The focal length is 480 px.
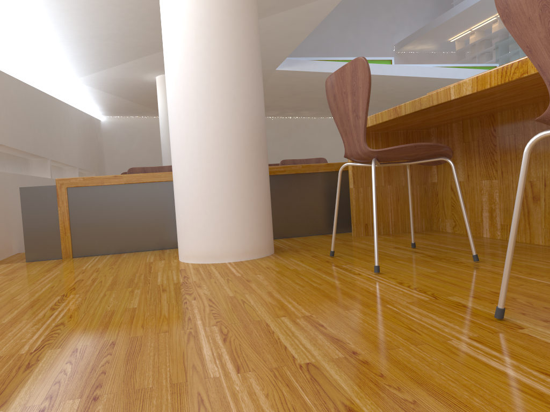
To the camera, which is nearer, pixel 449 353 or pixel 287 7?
pixel 449 353

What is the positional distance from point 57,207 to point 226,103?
3.67 feet

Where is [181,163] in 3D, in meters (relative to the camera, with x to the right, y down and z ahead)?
(-0.39, -0.18, 1.98)

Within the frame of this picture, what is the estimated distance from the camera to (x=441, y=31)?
12866mm

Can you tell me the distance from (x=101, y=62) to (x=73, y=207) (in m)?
6.11

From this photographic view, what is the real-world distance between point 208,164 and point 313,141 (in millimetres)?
12383

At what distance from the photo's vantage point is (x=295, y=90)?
10816mm

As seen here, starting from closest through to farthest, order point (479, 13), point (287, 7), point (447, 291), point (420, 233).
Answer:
point (447, 291)
point (420, 233)
point (287, 7)
point (479, 13)

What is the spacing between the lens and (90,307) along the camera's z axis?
131 cm

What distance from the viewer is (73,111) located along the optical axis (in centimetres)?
852

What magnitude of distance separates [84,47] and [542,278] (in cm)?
708

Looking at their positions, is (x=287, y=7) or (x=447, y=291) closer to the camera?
(x=447, y=291)

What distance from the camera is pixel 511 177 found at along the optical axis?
200 cm

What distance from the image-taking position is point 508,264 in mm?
936

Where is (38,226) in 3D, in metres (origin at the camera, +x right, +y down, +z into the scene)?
(-1.19, 0.10, 2.40)

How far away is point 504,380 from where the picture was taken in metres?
0.68

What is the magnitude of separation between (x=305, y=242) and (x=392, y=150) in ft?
3.28

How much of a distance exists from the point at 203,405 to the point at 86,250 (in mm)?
1991

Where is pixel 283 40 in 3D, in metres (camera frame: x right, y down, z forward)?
(0.13, -2.67, 7.67)

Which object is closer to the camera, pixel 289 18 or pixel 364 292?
pixel 364 292

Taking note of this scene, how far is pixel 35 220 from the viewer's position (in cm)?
239

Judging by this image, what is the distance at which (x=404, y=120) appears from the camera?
2112mm

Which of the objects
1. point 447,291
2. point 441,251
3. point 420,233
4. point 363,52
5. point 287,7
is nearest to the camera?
point 447,291
